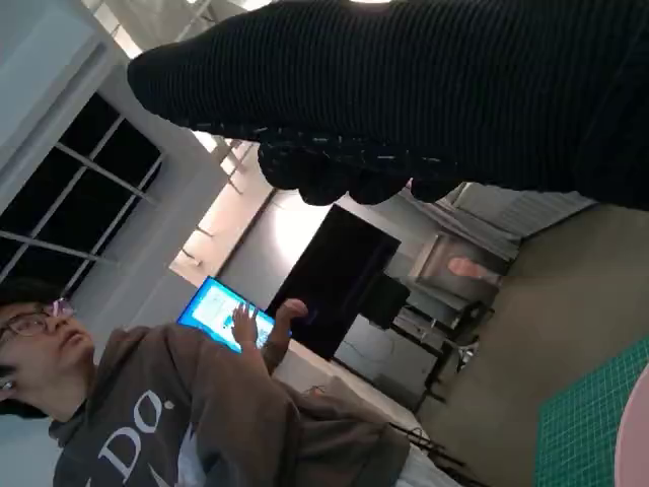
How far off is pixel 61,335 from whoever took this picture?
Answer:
Roughly 66.5cm from the viewpoint.
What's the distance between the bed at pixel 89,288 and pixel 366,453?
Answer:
I don't see the bed anywhere in the frame.
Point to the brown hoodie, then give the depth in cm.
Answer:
152,406, 60.3cm
